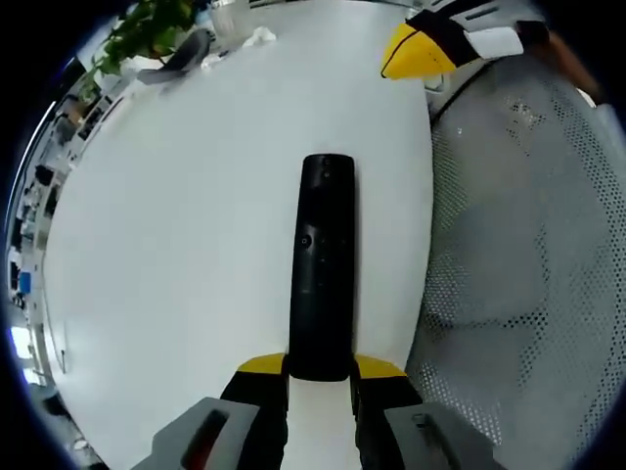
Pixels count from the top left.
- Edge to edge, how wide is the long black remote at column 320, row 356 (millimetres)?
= 35
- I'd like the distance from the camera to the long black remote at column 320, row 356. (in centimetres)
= 10.6
